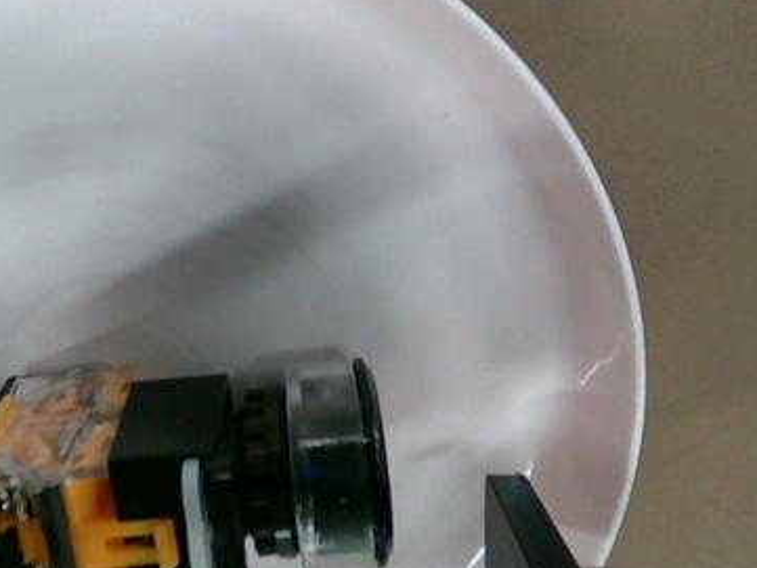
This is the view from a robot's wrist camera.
Which side of the image centre is crowded by the orange switch near (x=172, y=489), right or left?
(1) left
(2) right
(1) left
Would taping a card over the right half of the image leave the pink plate near (x=252, y=107) mostly uncovered?
(1) no
(2) yes
(2) yes
